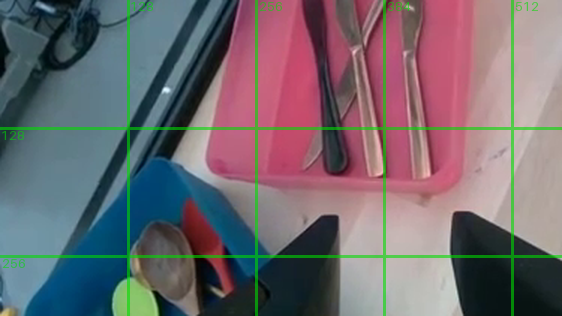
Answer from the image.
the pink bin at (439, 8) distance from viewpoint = 0.377 metres
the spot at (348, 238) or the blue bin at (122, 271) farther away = the blue bin at (122, 271)
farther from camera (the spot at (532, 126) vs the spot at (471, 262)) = the spot at (532, 126)
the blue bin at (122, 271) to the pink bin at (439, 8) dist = 0.357 metres
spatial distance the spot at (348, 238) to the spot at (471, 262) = 0.280 metres
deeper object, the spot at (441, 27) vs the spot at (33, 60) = the spot at (33, 60)
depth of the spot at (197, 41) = 1.806 metres
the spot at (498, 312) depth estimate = 0.077 metres
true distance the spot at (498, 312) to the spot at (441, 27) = 0.335 metres
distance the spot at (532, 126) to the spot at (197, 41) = 1.617 metres
